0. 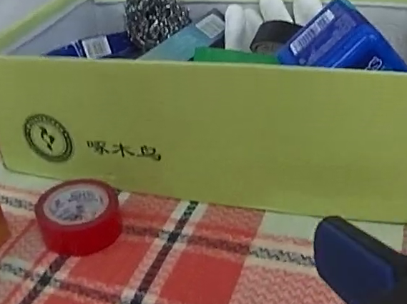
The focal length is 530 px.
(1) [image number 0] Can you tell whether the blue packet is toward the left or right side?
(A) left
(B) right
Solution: B
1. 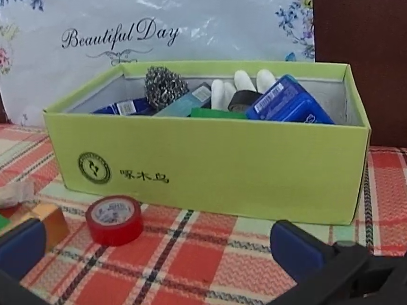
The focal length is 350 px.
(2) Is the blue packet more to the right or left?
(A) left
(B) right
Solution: B
